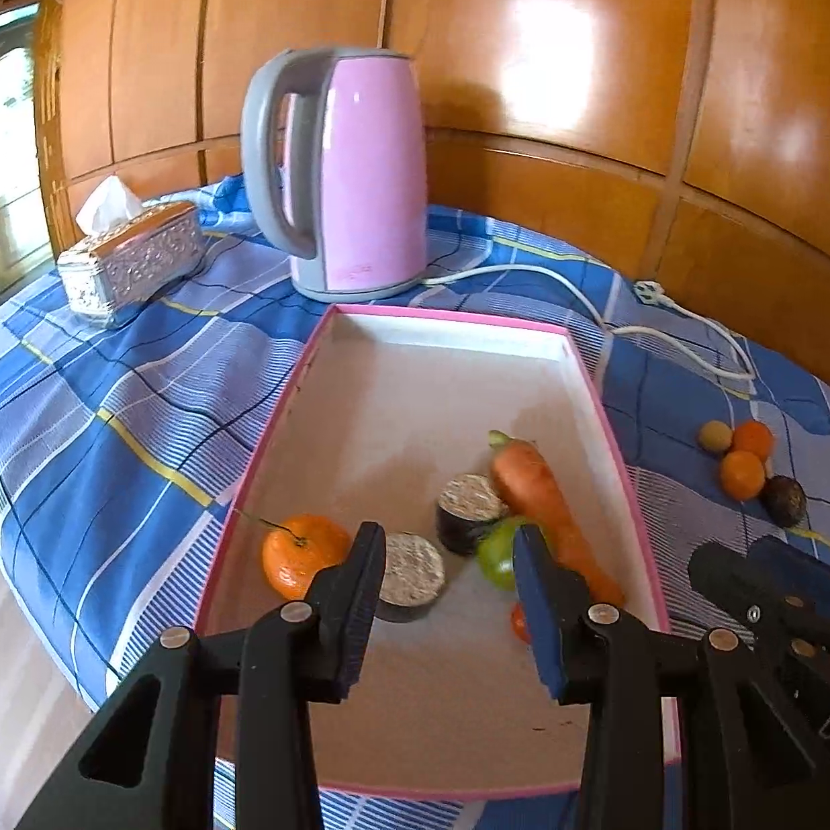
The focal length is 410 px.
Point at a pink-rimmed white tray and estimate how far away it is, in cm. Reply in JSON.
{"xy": [451, 317], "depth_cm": 30.3}
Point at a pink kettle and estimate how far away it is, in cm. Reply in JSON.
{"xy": [344, 172], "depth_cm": 28.1}
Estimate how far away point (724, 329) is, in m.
0.419
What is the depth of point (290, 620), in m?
0.072
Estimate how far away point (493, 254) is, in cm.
47.5
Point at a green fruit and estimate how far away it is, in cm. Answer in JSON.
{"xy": [496, 557], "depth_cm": 16.2}
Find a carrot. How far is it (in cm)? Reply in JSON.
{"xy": [542, 495], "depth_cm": 18.8}
